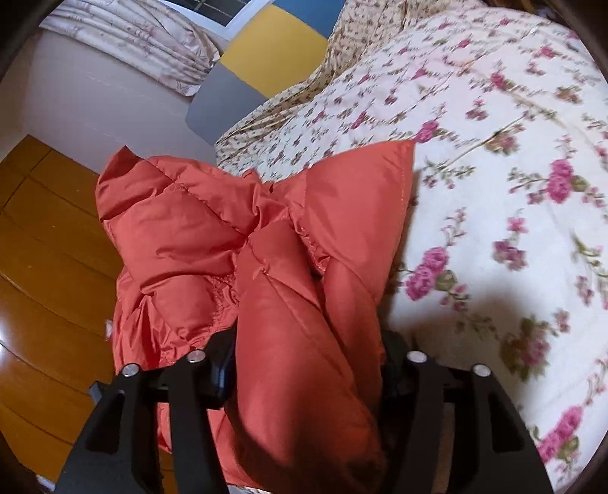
Of the spot at pixel [478, 255] and the spot at pixel [115, 252], the lower depth value goes to the spot at pixel [478, 255].
From the viewpoint of this photo, the spot at pixel [461, 297] is 106 mm away.
Between the spot at pixel [440, 260] and the spot at pixel [311, 109], the object deeper in the scene is the spot at pixel [311, 109].
